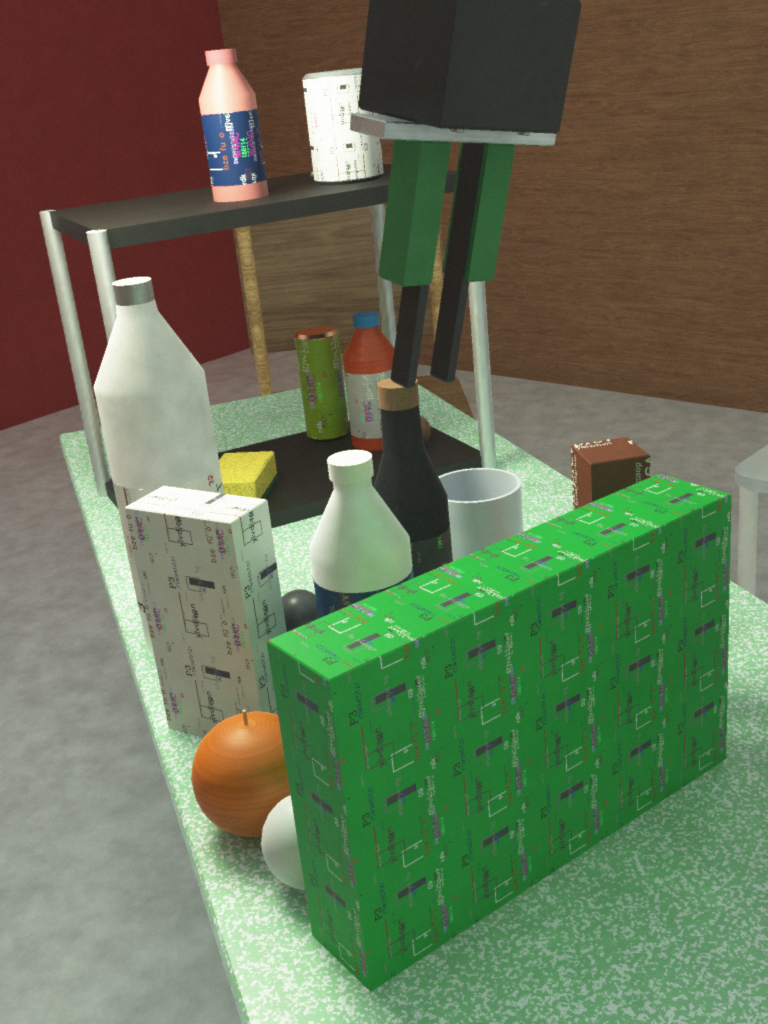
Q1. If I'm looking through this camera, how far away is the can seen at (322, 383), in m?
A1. Maybe 1.366m.

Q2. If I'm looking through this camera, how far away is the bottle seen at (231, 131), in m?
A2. Maybe 1.118m.

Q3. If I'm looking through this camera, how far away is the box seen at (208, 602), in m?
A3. Maybe 0.786m.

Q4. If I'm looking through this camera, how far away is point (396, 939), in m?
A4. Maybe 0.603m.

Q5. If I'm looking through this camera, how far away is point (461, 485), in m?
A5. Maybe 1.043m.

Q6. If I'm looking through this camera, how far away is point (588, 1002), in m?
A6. Maybe 0.582m.

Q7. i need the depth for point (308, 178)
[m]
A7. Estimated at 1.278m.

